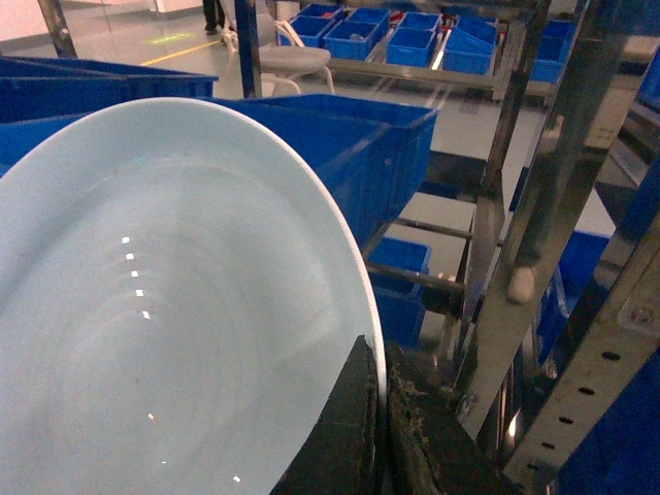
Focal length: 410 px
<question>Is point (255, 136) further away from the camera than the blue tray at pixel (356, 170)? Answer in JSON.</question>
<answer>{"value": false}</answer>
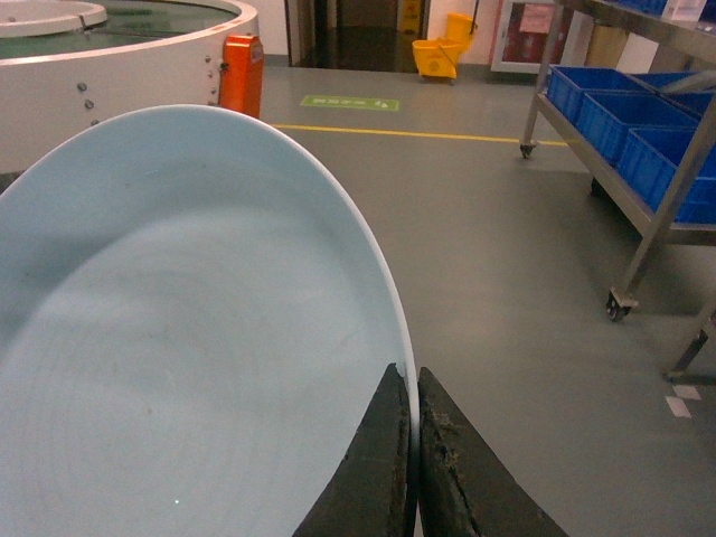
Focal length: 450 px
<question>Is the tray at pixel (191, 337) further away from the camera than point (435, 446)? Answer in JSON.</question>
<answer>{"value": true}</answer>
